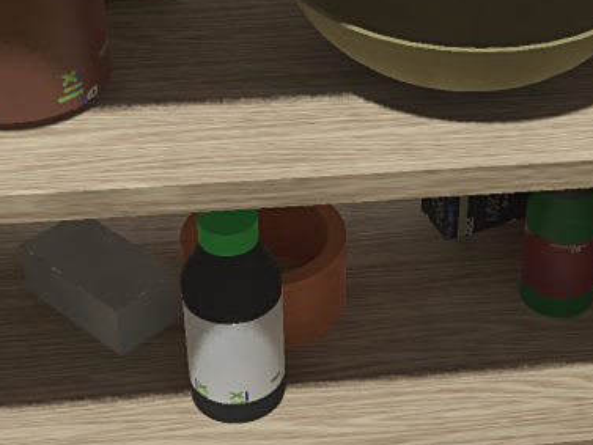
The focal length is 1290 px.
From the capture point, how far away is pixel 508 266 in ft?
2.610

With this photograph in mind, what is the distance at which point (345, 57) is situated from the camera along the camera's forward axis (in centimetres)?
64.4

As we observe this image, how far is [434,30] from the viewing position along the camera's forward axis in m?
0.656

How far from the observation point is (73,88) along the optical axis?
1.951 ft

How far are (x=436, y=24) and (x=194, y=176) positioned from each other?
0.172 metres

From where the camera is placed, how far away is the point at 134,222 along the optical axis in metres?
0.839

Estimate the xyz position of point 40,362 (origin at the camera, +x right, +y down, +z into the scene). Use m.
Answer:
(-0.144, 0.078, 0.740)

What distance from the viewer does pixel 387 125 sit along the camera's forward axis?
0.595 metres

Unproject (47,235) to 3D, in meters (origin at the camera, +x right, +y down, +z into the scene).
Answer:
(-0.147, 0.007, 0.775)

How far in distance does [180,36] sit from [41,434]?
0.222 metres

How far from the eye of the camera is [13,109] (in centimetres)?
58.8

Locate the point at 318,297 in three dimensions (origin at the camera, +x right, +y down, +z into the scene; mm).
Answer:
(13, 42, 732)

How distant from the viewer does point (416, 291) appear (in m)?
0.779

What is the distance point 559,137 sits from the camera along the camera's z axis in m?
0.584
